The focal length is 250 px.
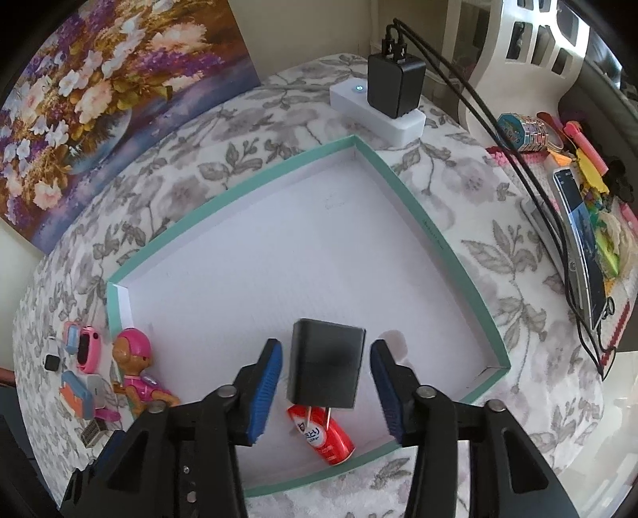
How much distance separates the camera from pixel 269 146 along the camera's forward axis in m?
0.242

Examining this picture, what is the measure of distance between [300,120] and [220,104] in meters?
0.169

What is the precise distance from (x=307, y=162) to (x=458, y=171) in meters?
0.156

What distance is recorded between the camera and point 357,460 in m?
0.132

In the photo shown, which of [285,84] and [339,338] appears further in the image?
[285,84]

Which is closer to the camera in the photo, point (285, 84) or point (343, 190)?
point (343, 190)

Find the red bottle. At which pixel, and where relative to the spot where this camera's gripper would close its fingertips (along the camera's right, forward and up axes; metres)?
(323, 436), offset (-0.001, 0.008, -0.066)

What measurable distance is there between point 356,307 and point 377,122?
0.195 meters

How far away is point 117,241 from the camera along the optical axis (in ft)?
0.781

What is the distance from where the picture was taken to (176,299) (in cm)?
20.0

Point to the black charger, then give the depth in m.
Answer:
(325, 369), 0.130 m

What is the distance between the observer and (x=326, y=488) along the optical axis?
14.3cm

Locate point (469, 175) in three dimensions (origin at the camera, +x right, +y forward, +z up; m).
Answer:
(0.154, 0.208, 0.111)

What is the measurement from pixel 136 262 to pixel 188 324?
3.49 inches

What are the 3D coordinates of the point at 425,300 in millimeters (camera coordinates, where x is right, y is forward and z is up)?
(78, 176, -15)

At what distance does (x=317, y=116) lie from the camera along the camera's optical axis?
25.0 cm

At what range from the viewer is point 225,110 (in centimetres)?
28.4

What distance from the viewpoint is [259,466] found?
152mm

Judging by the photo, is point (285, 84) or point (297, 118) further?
point (285, 84)
